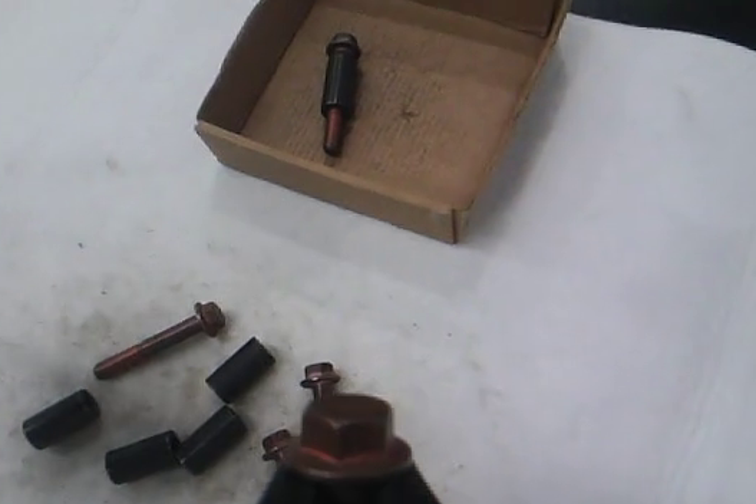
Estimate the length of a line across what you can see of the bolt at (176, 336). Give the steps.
True size: about 7.2 cm
Edge pixels: (107, 379), (220, 310)
Size in pixels = sqrt((220 - 107)^2 + (379 - 310)^2) = 132 px
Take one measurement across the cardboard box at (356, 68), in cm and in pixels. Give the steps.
True size: about 16.1 cm
Edge pixels: (241, 29), (512, 123)
Size in pixels = sqrt((512 - 241)^2 + (123 - 29)^2) = 287 px
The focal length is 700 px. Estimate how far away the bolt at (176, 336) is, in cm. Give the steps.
Depth = focal length * true size / size in pixels = 700 * 7.2 / 132 = 38.2 cm
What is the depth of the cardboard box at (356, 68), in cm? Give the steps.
Depth = focal length * true size / size in pixels = 700 * 16.1 / 287 = 39.3 cm
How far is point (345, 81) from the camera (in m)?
0.402
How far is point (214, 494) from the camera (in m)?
0.350
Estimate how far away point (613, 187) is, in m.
0.373
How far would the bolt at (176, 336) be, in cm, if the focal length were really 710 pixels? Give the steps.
Depth = focal length * true size / size in pixels = 710 * 7.2 / 132 = 38.7 cm
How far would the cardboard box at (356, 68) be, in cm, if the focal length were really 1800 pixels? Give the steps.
Depth = focal length * true size / size in pixels = 1800 * 16.1 / 287 = 101.0 cm
